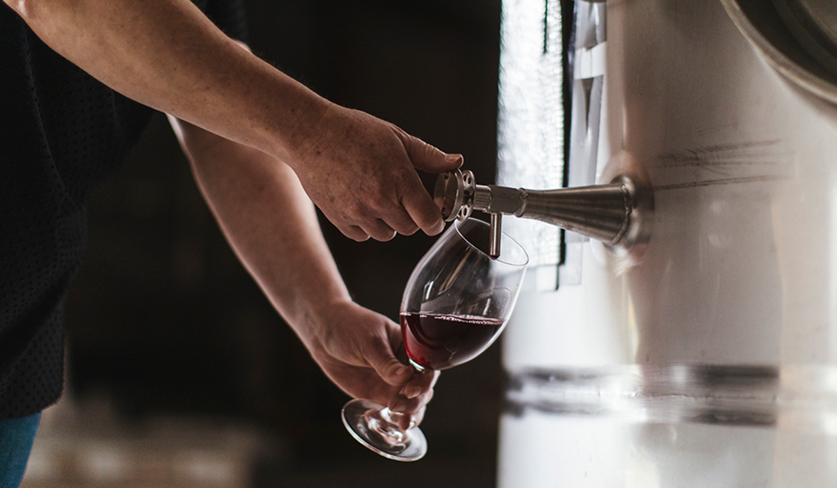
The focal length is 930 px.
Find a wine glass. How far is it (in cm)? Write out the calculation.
Pixel: (444, 322)
Edges: (372, 450), (501, 233)
Size in the image = sqrt((501 - 372)^2 + (450 - 233)^2) = 252 px
Real size ≈ 19.6 cm
Depth = focal length * real size / size in the image = 930 * 19.6 / 252 = 72.3 cm
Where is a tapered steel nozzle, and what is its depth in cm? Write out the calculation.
Pixel: (552, 206)
Edges: (434, 194), (649, 209)
Size in the image = sqrt((649 - 434)^2 + (209 - 194)^2) = 216 px
Real size ≈ 15.8 cm
Depth = focal length * real size / size in the image = 930 * 15.8 / 216 = 68.0 cm
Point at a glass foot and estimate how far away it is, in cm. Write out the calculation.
Pixel: (382, 431)
Edges: (343, 408), (423, 455)
Size in the image = sqrt((423 - 343)^2 + (455 - 408)^2) = 93 px
Real size ≈ 8.3 cm
Depth = focal length * real size / size in the image = 930 * 8.3 / 93 = 83.0 cm
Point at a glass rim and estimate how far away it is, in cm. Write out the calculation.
Pixel: (501, 246)
Edges: (455, 221), (528, 263)
Size in the image = sqrt((528 - 455)^2 + (263 - 221)^2) = 84 px
Real size ≈ 6.6 cm
Depth = focal length * real size / size in the image = 930 * 6.6 / 84 = 73.1 cm
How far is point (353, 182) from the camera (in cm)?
62.8
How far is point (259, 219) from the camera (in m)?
0.922
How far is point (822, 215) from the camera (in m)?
0.538
